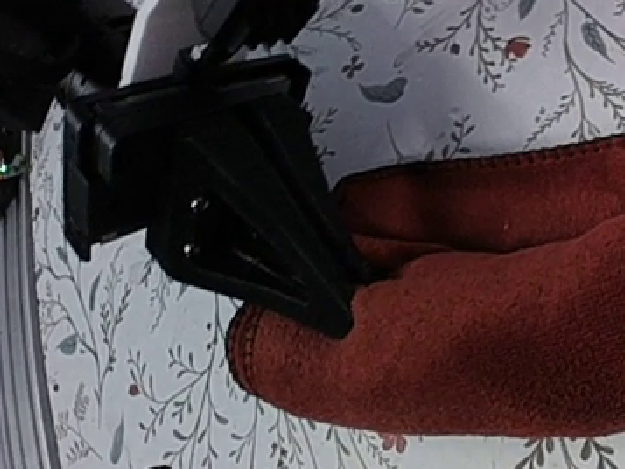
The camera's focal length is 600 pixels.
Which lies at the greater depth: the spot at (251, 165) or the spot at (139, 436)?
spot at (139, 436)
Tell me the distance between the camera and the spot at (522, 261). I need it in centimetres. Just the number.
14.6
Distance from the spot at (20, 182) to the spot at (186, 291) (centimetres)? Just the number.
34.5
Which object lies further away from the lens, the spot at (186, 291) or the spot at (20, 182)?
spot at (20, 182)
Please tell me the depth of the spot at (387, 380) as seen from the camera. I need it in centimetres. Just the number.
16.4
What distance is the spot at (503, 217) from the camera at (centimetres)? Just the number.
19.8
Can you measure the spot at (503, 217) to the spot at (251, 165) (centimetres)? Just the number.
8.7
